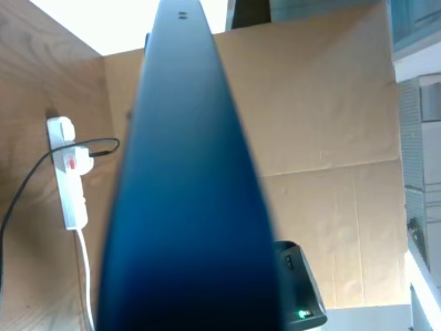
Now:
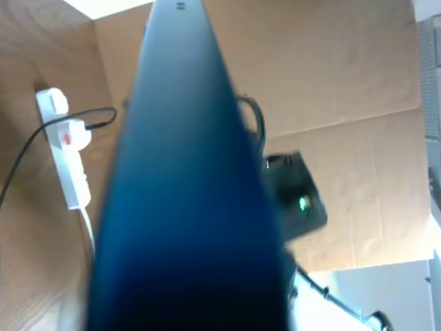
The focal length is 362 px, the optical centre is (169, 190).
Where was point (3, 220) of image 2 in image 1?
[8, 234]
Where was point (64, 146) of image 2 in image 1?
[69, 170]
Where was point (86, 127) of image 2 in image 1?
[90, 155]
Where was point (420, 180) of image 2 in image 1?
[398, 226]
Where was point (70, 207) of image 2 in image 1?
[68, 227]
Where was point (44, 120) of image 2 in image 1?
[52, 146]
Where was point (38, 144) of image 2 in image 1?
[45, 167]
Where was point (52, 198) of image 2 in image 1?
[53, 218]
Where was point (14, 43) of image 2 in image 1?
[33, 74]
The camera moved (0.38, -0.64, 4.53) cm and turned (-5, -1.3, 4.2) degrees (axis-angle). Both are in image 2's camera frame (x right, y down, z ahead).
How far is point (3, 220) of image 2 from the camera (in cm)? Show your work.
Same point in image 1: (8, 234)
Lens distortion: small
Corrected for the turn = (8, 234) rotated by (5, 1.3, -4.2) degrees = (21, 213)
Shift in x = 21 − 3 = 18 px
Pixels from centre = 21 − 169 = -148 px
Depth = (focal length × move right − pixels from centre × move ahead) ÷ shift = (362 × 0.38 − (-148) × 4.53) ÷ 18 = (137.56 − (-670.44)) ÷ 18 = 808 ÷ 18 = 44.9 cm
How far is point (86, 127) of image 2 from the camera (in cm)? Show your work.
Same point in image 1: (90, 155)
Lens distortion: small
Corrected for the turn = (90, 155) rotated by (5, 1.3, -4.2) degrees = (94, 129)
Shift in x = 94 − 86 = 8 px, too small to triangulate
Depth by eye ≈ 60.6 cm
